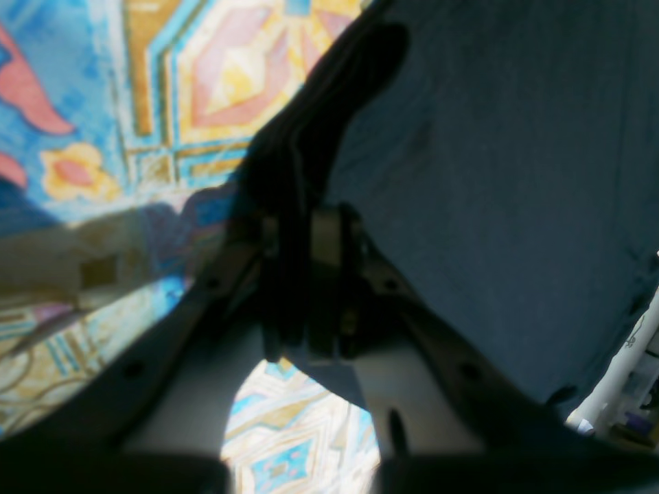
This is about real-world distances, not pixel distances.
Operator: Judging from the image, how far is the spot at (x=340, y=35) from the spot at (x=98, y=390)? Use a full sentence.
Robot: In the real scene, the spot at (x=340, y=35) and the spot at (x=98, y=390) are separated by 105 mm, point to point.
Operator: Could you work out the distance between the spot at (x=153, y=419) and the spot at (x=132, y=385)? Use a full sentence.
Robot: The distance of the spot at (x=153, y=419) from the spot at (x=132, y=385) is about 8 mm.
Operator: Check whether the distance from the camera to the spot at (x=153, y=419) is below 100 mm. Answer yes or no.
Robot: yes
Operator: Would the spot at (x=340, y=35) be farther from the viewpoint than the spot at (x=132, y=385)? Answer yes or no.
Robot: yes
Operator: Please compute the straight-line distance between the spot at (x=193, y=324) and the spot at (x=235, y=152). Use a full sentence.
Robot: As the crow flies, the spot at (x=193, y=324) to the spot at (x=235, y=152) is 51 mm.
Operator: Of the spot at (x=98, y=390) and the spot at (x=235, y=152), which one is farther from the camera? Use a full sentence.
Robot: Of the pair the spot at (x=235, y=152) and the spot at (x=98, y=390), the one farther out is the spot at (x=235, y=152).
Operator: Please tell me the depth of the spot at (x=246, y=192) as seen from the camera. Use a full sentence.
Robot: In camera coordinates, the spot at (x=246, y=192) has a depth of 103 mm.
